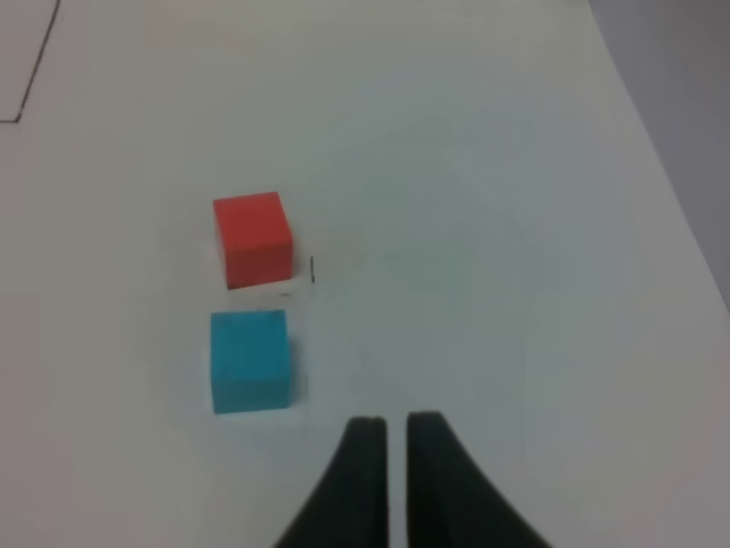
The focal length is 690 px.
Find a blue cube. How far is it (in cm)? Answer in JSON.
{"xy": [249, 343], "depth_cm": 36.4}
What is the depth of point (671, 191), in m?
0.54
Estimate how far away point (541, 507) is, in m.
0.37
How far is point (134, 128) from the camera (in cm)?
50.2
